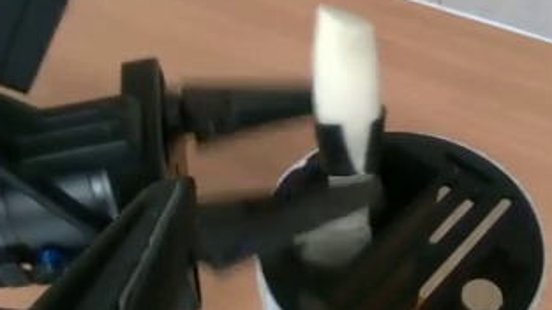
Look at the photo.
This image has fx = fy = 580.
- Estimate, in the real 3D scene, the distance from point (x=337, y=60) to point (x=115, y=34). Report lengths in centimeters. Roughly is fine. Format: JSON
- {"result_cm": 65}
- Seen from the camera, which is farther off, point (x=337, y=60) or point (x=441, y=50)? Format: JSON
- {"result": "point (x=441, y=50)"}
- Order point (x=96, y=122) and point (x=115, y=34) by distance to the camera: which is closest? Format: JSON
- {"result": "point (x=96, y=122)"}
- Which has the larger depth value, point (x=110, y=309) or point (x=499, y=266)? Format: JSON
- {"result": "point (x=499, y=266)"}
